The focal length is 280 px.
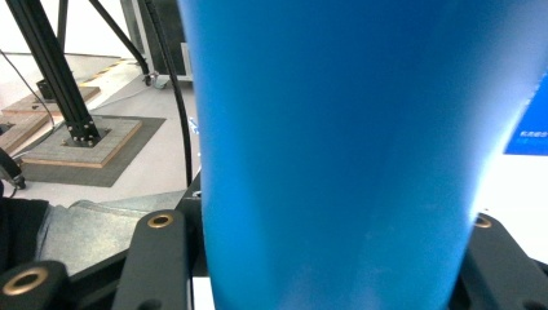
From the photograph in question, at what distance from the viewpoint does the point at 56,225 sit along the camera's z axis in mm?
329

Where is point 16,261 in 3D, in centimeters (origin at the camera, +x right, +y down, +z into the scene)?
(-25.7, 10.7, 27.9)

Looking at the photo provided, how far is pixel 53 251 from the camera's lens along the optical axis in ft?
1.00

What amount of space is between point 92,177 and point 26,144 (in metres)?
0.53

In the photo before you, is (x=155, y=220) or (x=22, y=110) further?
(x=22, y=110)

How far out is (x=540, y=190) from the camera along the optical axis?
25.6 centimetres

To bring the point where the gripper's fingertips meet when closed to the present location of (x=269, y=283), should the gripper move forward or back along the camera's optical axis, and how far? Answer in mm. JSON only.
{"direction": "back", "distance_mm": 53}

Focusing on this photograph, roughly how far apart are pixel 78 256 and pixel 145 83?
2.02m

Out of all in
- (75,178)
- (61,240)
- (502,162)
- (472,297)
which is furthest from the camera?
(75,178)

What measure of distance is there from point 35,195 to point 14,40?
91.06 inches

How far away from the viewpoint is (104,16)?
5.850 feet

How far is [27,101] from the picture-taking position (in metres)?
1.79

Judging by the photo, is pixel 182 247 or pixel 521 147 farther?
pixel 521 147

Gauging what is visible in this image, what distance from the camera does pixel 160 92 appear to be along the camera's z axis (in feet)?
6.54

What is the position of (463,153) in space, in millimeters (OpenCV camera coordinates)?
(31, 0, 46)

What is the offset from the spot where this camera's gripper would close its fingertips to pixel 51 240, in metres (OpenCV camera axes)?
(-0.258, 0.090, 0.200)

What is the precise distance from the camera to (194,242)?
8.0 centimetres

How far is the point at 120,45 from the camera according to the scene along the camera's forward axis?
97.20 inches

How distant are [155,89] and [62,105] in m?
0.76

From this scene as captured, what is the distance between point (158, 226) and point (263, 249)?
3.5cm

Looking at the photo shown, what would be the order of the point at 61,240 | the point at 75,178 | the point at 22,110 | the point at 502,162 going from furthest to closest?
the point at 22,110, the point at 75,178, the point at 61,240, the point at 502,162

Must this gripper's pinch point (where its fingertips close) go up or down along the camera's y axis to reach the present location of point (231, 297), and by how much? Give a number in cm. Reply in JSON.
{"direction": "down", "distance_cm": 2.8}

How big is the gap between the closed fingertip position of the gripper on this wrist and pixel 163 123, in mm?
1667

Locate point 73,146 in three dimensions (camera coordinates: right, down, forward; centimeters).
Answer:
(-100.8, -4.0, 140.1)

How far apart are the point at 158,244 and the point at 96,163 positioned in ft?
4.78

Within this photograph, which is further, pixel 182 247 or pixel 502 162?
pixel 502 162

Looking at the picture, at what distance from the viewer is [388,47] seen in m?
0.04
